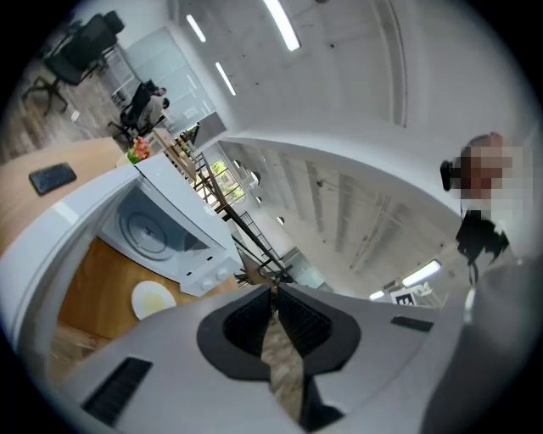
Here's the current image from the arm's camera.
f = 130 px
The point at (x=322, y=147) has a depth from the camera of 1.31 meters.
The point at (x=212, y=114) and the point at (x=322, y=147) are 4.69 meters apart.
In the depth comparison of the point at (x=275, y=147) and the point at (x=341, y=180), the closer one is the point at (x=275, y=147).
Along the camera's viewing axis, the point at (x=316, y=331) is 0.06 meters out.
